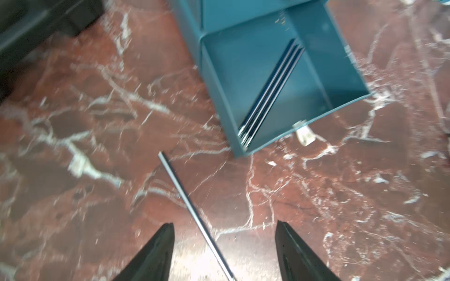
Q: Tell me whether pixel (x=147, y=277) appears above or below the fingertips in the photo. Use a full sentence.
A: In the photo, pixel (x=147, y=277) is below the fingertips.
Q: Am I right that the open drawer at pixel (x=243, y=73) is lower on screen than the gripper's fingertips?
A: No.
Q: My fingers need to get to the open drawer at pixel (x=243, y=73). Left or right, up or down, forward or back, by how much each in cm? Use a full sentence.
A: My fingers reach the open drawer at pixel (x=243, y=73) once I move 2.9 centimeters right, 6.4 centimeters up and 19.8 centimeters forward.
